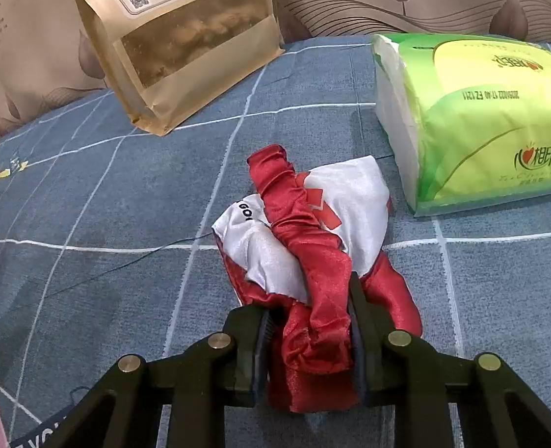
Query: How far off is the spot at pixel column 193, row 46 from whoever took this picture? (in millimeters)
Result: about 223 mm
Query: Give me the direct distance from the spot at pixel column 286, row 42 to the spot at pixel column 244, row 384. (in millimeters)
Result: about 368 mm
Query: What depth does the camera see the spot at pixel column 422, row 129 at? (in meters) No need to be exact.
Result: about 0.10 m
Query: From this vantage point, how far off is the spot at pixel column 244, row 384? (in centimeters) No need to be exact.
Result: about 7 cm
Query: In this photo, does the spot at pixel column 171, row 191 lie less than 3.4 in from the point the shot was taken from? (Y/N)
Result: N
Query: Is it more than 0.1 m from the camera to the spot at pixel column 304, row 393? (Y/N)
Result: N
